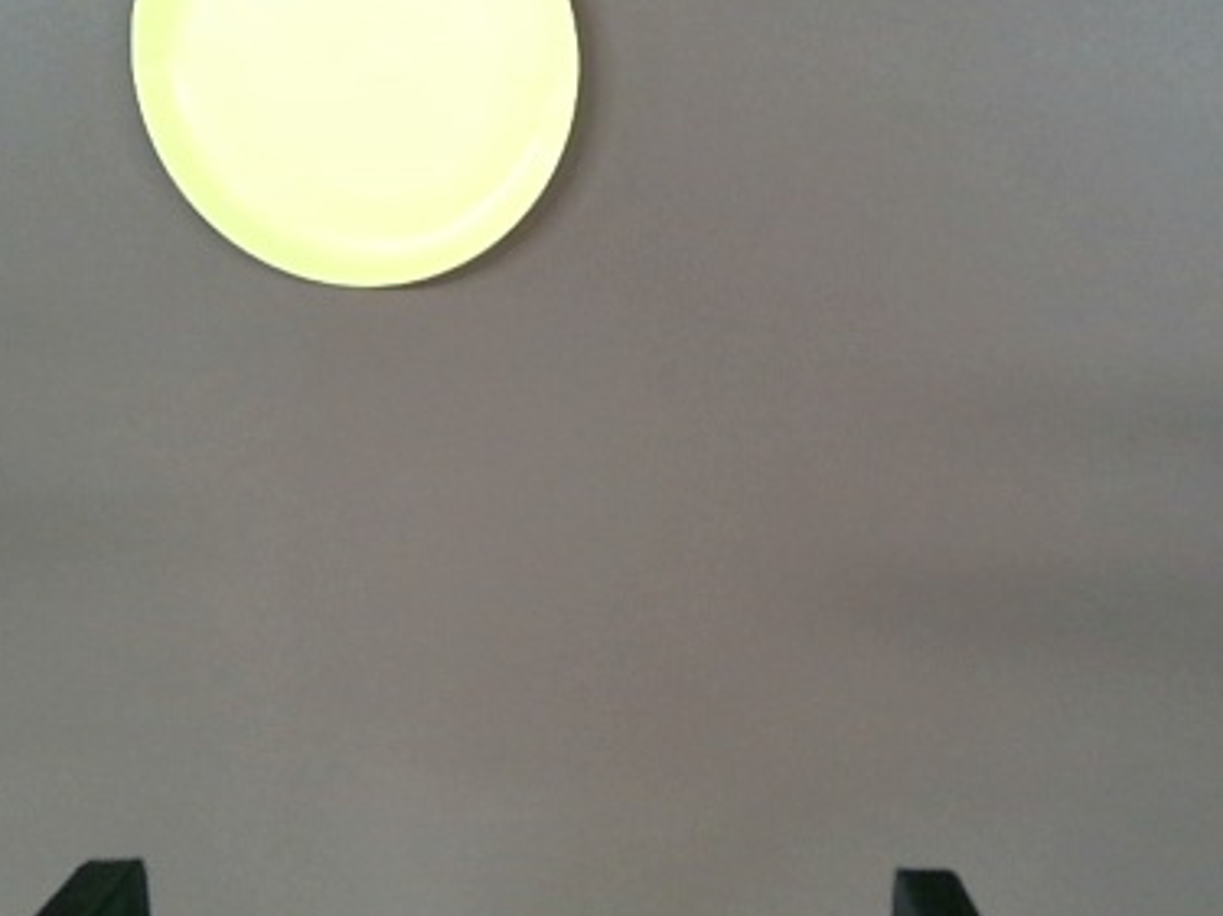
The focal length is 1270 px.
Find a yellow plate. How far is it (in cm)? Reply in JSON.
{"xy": [353, 11], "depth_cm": 52.6}
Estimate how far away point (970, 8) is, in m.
0.524
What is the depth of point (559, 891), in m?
0.644
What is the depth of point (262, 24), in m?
0.527
